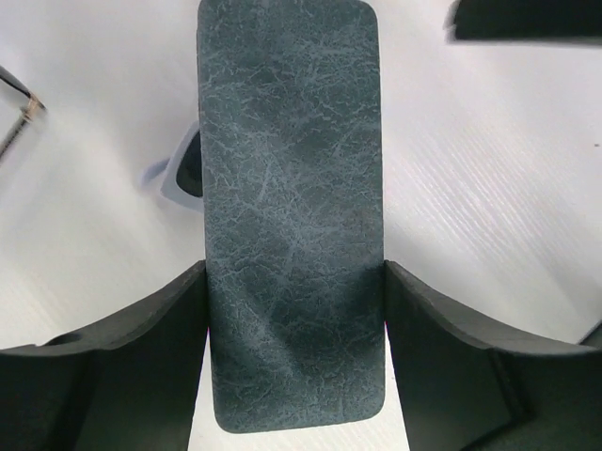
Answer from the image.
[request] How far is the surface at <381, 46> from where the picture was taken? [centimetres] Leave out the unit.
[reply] 30.3
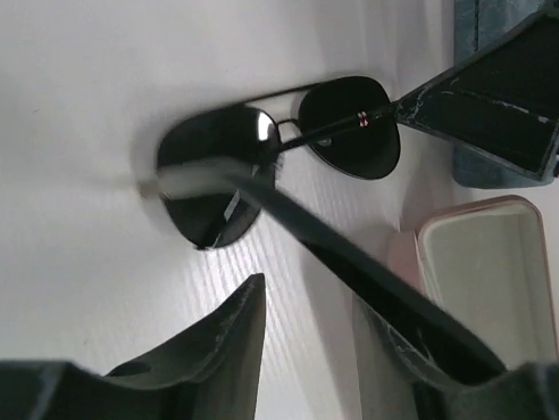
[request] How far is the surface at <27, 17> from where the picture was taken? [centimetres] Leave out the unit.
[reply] 16.0
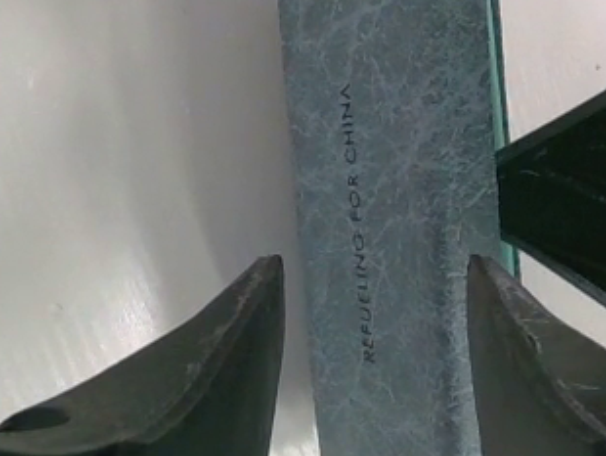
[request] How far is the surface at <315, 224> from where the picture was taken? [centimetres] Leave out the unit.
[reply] 19.6
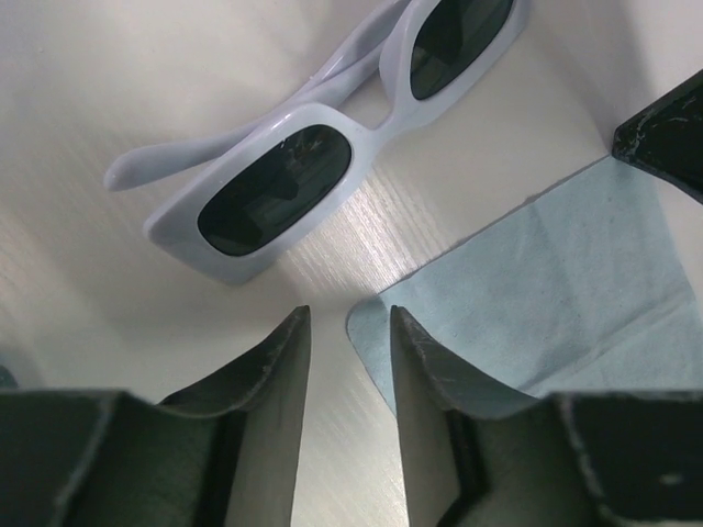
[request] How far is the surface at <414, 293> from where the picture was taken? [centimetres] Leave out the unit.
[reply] 15.7
